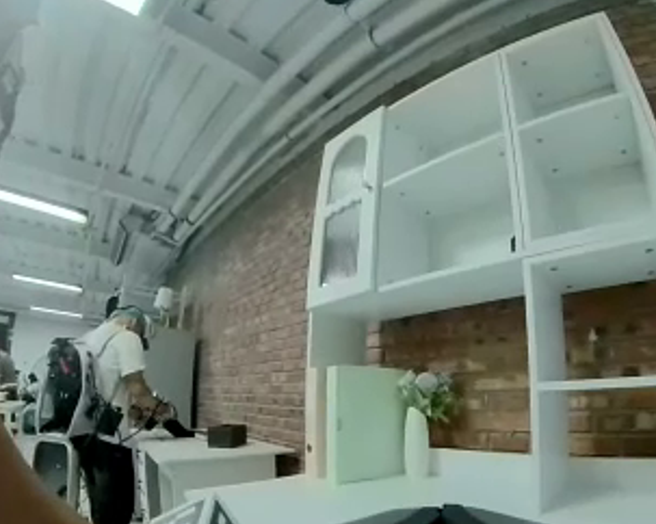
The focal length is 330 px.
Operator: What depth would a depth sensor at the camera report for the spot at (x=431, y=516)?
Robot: 7.7 cm
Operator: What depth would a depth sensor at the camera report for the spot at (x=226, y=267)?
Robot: 287.0 cm
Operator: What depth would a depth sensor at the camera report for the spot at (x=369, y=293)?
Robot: 88.8 cm
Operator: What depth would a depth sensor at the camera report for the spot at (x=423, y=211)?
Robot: 106.5 cm
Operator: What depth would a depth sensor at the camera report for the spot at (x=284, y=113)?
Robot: 202.6 cm
